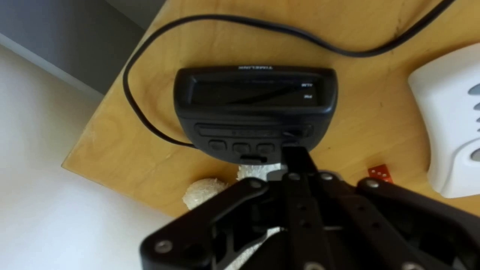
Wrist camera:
To push the white gadget off the nearer of the photo's left and right edges, which side of it do I poke, left or right? left
If the camera turned toward the white gadget and badly overshot, from which edge of the view would the white gadget leave, right or left? left
